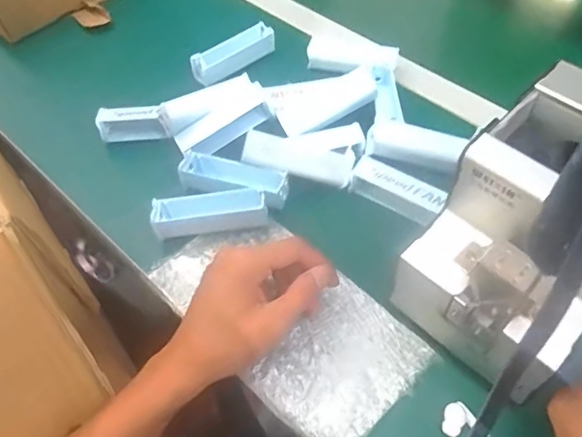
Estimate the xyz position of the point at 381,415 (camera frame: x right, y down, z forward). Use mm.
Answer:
(67, 145, 389)

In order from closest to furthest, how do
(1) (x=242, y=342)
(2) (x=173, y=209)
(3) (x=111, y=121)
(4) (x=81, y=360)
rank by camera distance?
(1) (x=242, y=342), (4) (x=81, y=360), (2) (x=173, y=209), (3) (x=111, y=121)

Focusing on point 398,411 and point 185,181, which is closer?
point 398,411

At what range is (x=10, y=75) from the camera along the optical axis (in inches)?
29.23

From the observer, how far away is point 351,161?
50.1cm

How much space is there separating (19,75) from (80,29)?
11.6 centimetres

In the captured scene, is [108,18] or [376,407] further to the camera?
[108,18]

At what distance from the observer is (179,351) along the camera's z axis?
38.3 cm

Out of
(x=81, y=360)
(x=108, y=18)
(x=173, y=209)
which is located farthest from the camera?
(x=108, y=18)

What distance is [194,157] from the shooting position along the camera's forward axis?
0.504 m

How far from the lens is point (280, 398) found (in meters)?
0.395

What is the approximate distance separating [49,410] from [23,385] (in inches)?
1.12

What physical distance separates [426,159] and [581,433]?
0.267 metres

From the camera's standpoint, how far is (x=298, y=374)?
15.98 inches

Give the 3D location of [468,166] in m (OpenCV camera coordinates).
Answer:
(0.118, -0.035, 0.349)

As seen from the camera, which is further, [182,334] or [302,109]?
[302,109]

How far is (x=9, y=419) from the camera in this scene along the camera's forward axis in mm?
398

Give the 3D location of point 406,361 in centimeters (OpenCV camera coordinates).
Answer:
(9.0, 11.1, 41.1)

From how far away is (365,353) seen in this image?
0.414 metres

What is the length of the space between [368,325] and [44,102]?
60.3cm

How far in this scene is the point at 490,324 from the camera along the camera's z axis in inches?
13.82

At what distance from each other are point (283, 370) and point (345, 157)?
208 mm

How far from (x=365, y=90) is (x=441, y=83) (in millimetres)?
140
